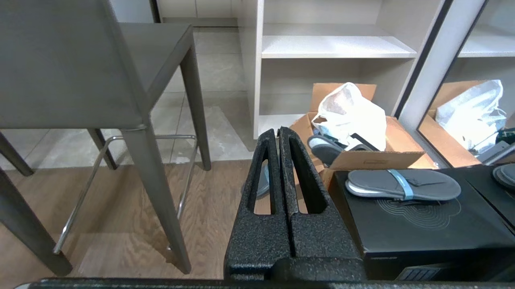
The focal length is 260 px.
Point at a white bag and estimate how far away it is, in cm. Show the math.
Pixel: (353, 115)
Opposite edges: (322, 101), (385, 132)
Size in the image = sqrt((385 - 322)^2 + (132 - 101)^2) = 70 px
Real size: about 23.8 cm
Distance from the camera = focal length * real size / size in the image = 260 * 23.8 / 70 = 88.4 cm
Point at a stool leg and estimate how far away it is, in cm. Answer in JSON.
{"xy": [188, 64], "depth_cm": 72.8}
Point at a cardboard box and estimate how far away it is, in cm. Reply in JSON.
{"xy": [453, 151], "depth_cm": 87.5}
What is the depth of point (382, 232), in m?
0.599
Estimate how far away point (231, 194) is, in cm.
97.7
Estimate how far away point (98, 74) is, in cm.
34.1
